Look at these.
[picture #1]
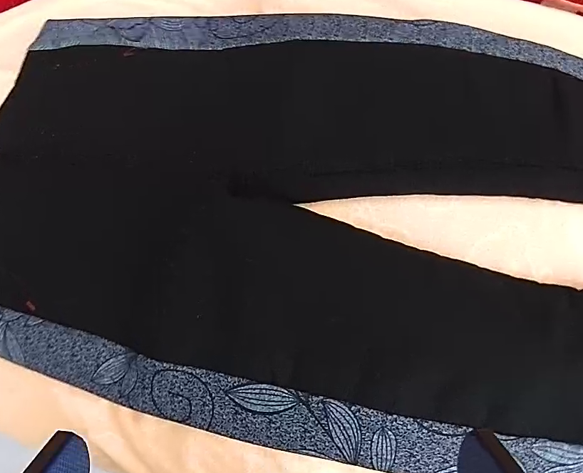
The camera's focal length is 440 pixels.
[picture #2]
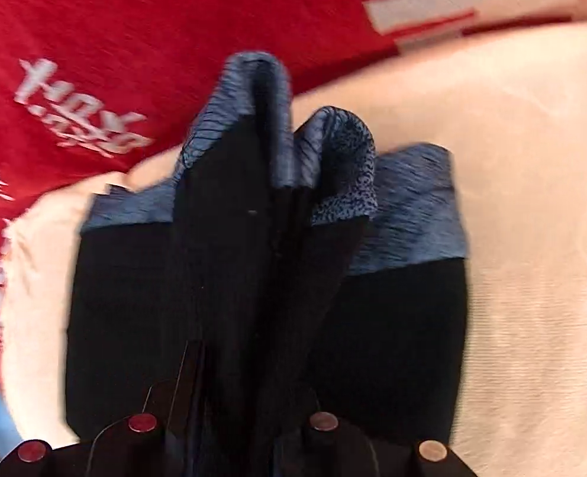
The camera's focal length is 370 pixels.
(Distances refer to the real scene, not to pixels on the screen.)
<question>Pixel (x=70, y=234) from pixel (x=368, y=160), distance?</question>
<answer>45.3 cm</answer>
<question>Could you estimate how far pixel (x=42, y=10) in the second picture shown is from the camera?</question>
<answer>17.0 cm</answer>
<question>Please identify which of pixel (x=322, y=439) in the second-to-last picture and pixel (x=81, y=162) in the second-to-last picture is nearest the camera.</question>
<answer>Pixel (x=322, y=439) in the second-to-last picture</answer>
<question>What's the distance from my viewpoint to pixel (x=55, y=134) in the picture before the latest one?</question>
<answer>37.4 cm</answer>
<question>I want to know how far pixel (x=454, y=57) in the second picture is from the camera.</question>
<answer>17.4 cm</answer>
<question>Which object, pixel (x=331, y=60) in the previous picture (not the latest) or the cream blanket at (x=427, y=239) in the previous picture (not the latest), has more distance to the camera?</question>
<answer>Pixel (x=331, y=60) in the previous picture (not the latest)</answer>
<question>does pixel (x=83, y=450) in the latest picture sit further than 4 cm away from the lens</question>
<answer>Yes</answer>
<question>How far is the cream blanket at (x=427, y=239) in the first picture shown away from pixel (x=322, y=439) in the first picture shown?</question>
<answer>16.2 cm</answer>
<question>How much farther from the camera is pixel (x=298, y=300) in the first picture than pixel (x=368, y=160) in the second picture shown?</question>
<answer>14.3 cm</answer>
